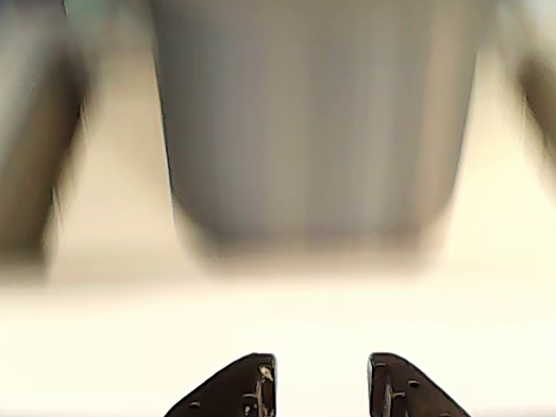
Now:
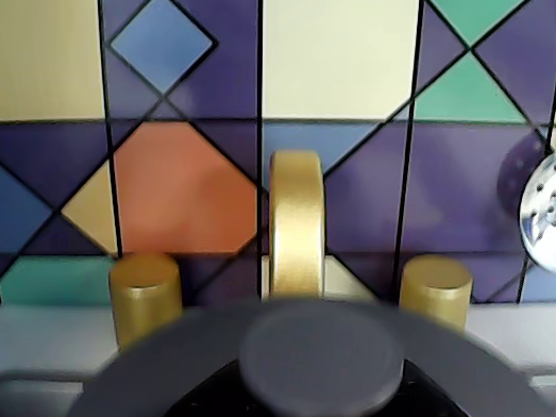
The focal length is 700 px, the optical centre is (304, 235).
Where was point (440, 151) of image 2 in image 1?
out of view
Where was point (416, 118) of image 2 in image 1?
out of view
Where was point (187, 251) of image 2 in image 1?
out of view
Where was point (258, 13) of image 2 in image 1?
out of view
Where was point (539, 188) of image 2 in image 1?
out of view
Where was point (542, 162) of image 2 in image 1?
out of view
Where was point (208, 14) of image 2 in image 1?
out of view
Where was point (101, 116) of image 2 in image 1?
out of view
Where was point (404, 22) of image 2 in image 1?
out of view
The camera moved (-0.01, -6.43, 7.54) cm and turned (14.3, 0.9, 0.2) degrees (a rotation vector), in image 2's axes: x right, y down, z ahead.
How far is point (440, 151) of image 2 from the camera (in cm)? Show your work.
In image 1: out of view, so can't triangulate
Depth ~ 26.5 cm
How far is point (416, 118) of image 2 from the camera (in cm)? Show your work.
In image 1: out of view, so can't triangulate
Depth ~ 25.7 cm
